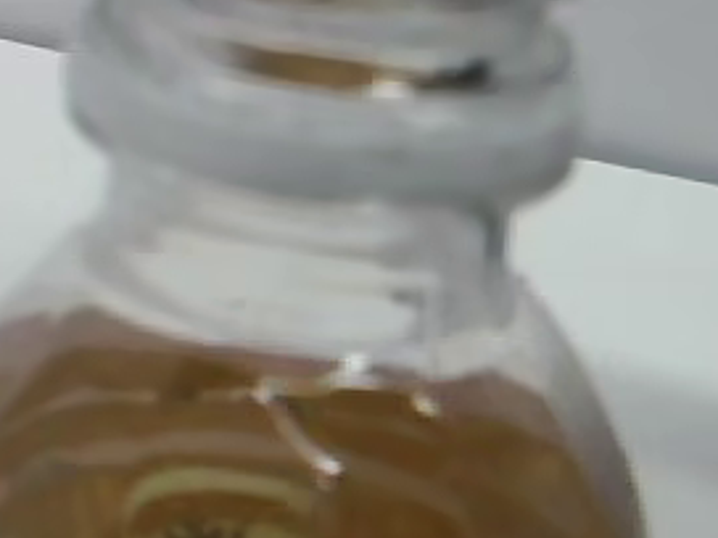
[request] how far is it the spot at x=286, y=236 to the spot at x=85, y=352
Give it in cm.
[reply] approx 11.0 cm
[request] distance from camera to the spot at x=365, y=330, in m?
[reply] Roughly 0.437 m from the viewpoint.
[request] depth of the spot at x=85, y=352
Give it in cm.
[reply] The camera is 39.3 cm from the spot at x=85, y=352.
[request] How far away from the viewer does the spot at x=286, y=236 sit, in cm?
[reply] That's 47.9 cm.
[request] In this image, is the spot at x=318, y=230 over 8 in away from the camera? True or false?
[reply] true
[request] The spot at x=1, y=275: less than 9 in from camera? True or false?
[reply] false
